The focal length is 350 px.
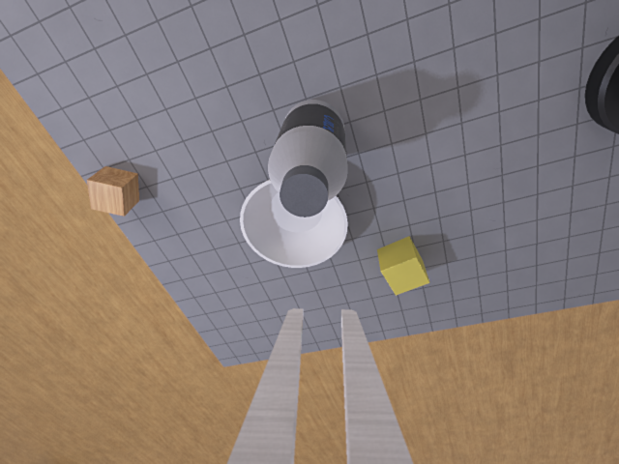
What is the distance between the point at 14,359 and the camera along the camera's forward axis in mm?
1633

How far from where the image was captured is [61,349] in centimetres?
157.0

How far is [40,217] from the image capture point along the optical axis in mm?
1168

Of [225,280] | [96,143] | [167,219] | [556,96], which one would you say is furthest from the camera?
[225,280]

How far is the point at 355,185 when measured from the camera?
34.6cm

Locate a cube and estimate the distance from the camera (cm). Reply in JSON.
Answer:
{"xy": [402, 266], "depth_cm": 35.1}

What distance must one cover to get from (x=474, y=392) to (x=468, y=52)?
167.8 cm

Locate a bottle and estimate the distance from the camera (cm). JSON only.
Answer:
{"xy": [309, 158], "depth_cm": 22.1}

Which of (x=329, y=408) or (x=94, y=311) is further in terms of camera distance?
(x=329, y=408)

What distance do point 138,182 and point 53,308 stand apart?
1419 mm

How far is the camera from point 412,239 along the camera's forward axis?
378 millimetres

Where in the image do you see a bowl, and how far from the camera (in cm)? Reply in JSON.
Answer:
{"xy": [291, 231], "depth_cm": 37.6}

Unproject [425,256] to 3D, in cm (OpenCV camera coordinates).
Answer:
(12.9, 2.8, 38.9)

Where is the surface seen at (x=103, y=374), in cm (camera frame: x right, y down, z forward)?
(-98.0, 68.0, 166.1)

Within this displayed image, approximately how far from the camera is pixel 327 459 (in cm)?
200.8

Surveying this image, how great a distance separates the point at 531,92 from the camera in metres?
0.29

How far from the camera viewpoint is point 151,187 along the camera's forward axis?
14.19 inches

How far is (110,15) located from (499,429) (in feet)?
7.07

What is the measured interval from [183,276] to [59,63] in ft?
0.80

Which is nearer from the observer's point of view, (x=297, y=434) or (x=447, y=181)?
(x=447, y=181)
